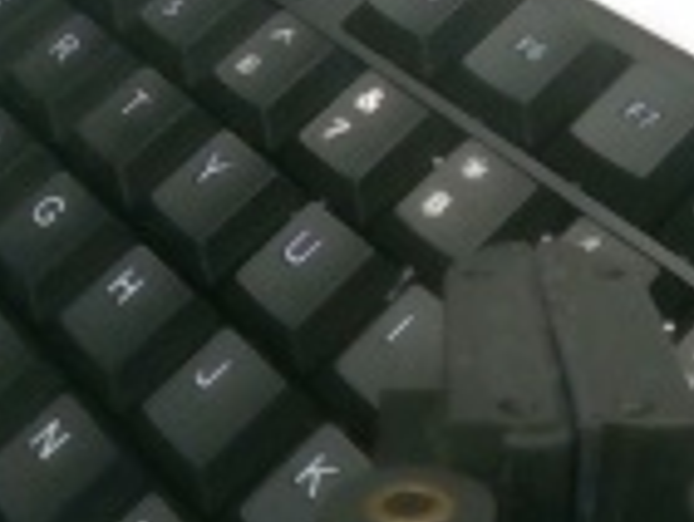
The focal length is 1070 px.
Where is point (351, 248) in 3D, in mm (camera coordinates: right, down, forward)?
(1, -1, 131)

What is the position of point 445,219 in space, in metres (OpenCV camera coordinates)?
(0.012, -0.005, 0.130)

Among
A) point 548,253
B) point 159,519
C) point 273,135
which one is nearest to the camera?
point 548,253

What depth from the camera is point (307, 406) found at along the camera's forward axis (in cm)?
12.5

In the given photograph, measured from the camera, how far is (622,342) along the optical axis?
0.266 feet

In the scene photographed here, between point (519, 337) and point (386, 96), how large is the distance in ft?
0.212

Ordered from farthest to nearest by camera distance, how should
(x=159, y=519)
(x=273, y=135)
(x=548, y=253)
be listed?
(x=273, y=135)
(x=159, y=519)
(x=548, y=253)

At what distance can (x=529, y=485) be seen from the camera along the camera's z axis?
2.90 inches

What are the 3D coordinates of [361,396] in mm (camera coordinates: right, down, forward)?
(2, 15, 121)

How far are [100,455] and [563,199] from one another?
0.206ft

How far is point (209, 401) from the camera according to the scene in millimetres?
127

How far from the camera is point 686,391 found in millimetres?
75

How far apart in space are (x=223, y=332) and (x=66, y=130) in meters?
0.048

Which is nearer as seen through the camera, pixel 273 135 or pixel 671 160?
pixel 671 160

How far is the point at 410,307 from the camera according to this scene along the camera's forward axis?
0.125 meters

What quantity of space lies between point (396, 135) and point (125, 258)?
0.038 metres

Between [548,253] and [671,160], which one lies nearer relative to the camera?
[548,253]

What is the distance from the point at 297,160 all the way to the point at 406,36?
2.3 cm

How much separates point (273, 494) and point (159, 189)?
1.84 inches

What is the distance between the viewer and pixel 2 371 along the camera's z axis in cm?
13.8

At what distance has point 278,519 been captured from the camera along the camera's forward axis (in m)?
0.117

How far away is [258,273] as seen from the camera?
13.4 centimetres
